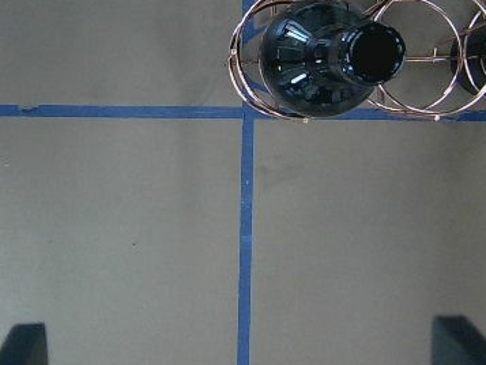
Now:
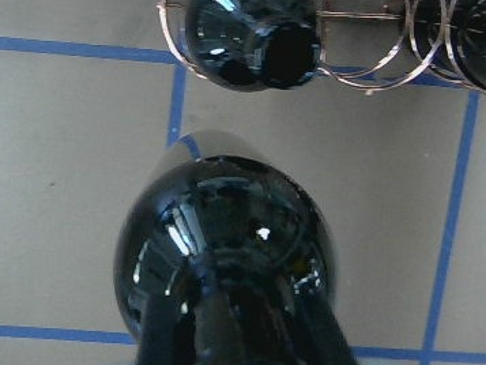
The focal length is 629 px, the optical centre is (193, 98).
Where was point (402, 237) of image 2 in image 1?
[483, 275]
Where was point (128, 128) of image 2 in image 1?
[202, 184]
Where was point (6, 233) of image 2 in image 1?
[91, 297]
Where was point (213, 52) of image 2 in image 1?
[293, 81]
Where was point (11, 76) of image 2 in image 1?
[90, 142]
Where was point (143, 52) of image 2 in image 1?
[211, 110]
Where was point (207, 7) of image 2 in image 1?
[282, 43]
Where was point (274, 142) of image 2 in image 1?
[344, 187]
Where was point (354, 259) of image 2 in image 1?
[438, 301]
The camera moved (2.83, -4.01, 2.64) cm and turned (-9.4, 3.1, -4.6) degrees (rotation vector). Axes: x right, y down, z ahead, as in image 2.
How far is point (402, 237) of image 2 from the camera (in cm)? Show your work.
Same point in image 1: (483, 275)
Lens distortion: small
Corrected for the turn = (483, 275) rotated by (9.4, -3.1, 4.6) degrees = (424, 185)
Shift in y = 185 - 237 = -52 px
Pixels from centre = 185 - 98 = 87 px
Depth = (focal length * move down - pixels from centre * move ahead) / shift = (629 * (-4.01) - 87 * 2.64) / (-52) = (-2522.29 - 229.68) / (-52) = -2751.97 / (-52) = 52.9 cm
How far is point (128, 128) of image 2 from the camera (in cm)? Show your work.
Same point in image 1: (202, 184)
Lens distortion: small
Corrected for the turn = (202, 184) rotated by (9.4, -3.1, 4.6) degrees = (165, 79)
Shift in y = 79 - 128 = -49 px
Pixels from centre = 79 - 98 = -19 px
Depth = (focal length * move down - pixels from centre * move ahead) / shift = (629 * (-4.01) - (-19) * 2.64) / (-49) = (-2522.29 - (-50.16)) / (-49) = -2472.13 / (-49) = 50.5 cm
